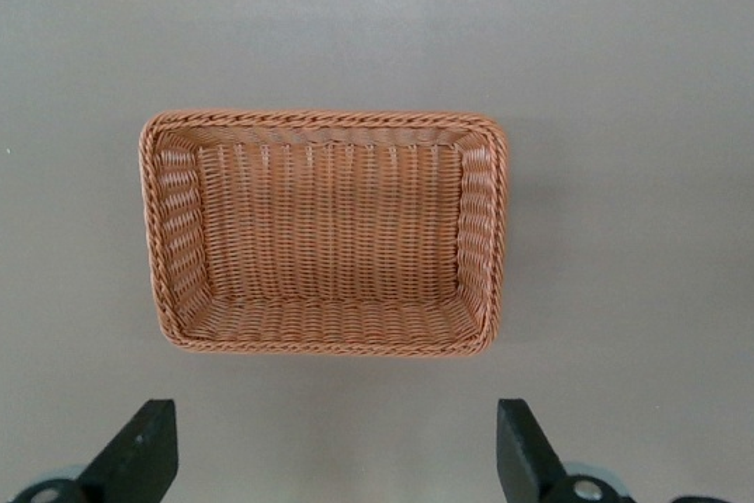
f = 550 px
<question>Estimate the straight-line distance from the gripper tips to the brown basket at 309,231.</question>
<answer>16.5 in</answer>
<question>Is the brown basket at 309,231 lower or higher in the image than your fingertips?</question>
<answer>higher</answer>
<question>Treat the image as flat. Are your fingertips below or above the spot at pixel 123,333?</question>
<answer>below</answer>
